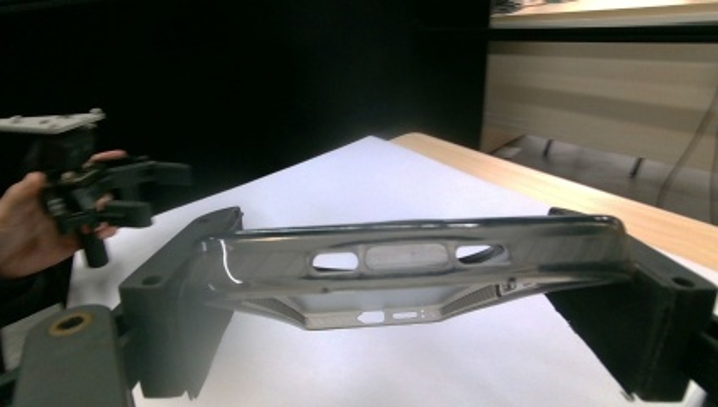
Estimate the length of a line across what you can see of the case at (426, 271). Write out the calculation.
Actual span ≈ 8.2 cm
Opposite edges: (196, 284), (629, 260)
Apparent span = sqrt((629 - 196)^2 + (284 - 260)^2) = 434 px
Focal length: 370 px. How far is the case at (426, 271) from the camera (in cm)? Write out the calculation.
Distance from the camera = focal length * actual span / apparent span = 370 * 8.2 / 434 = 7.0 cm
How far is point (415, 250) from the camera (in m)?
0.07
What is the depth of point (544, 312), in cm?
29.6
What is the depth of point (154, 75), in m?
1.07
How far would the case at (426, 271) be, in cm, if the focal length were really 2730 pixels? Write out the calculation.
Distance from the camera = focal length * actual span / apparent span = 2730 * 8.2 / 434 = 51.6 cm
